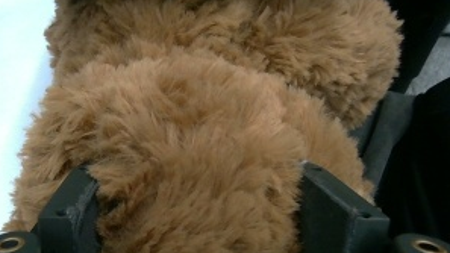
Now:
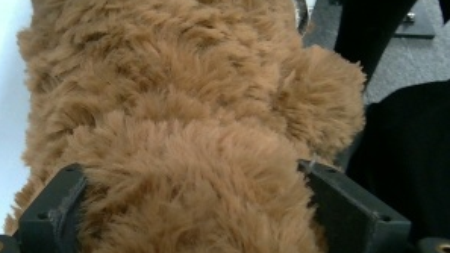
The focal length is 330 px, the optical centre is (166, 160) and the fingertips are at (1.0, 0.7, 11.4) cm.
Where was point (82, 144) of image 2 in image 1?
[151, 80]
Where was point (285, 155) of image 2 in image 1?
[343, 80]
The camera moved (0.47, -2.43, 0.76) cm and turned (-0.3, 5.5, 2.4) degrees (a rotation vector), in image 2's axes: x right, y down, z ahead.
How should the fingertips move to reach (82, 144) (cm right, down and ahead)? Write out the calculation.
Same point in image 1: (151, 80)
Lens distortion: small
Without the rotation = (151, 80) rotated by (0.3, -5.5, -2.4) degrees = (116, 79)
Parallax in y = 79 - 144 = -65 px
Pixels from centre = 79 - 160 = -81 px
Depth = (focal length × move down - pixels from centre × move ahead) / parallax = (330 × (-2.43) - (-81) × 0.76) / (-65) = (-801.9 - (-61.56)) / (-65) = -740.34 / (-65) = 11.4 cm
Right of the camera = (x - centre x) × depth / focal length = (82 - 166) × 11.4 / 330 = -2.9 cm
Down from the camera = (y - centre y) × depth / focal length = (144 - 160) × 11.4 / 330 = -0.6 cm
From the fingertips = (right, down, depth) - fingertips = (-2.9, -0.6, 11.4) - (1.0, 0.7, 11.4) = (-3.9, -1.3, 0.0) cm
Between the fingers? maybe
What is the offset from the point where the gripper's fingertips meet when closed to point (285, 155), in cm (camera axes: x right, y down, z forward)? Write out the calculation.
Same point in image 1: (343, 80)
Lens distortion: small
Without the rotation = (343, 80) rotated by (0.3, -5.5, -2.4) degrees = (301, 75)
Parallax in y = 75 - 155 = -80 px
Pixels from centre = 75 - 160 = -85 px
Depth = (focal length × move down - pixels from centre × move ahead) / parallax = (330 × (-2.43) - (-85) × 0.76) / (-80) = (-801.9 - (-64.6)) / (-80) = -737.3 / (-80) = 9.2 cm
Right of the camera = (x - centre x) × depth / focal length = (285 - 166) × 9.2 / 330 = 3.3 cm
Down from the camera = (y - centre y) × depth / focal length = (155 - 160) × 9.2 / 330 = -0.1 cm
From the fingertips = (right, down, depth) - fingertips = (3.3, -0.1, 9.2) - (1.0, 0.7, 11.4) = (2.3, -0.8, -2.2) cm
Between the fingers? maybe
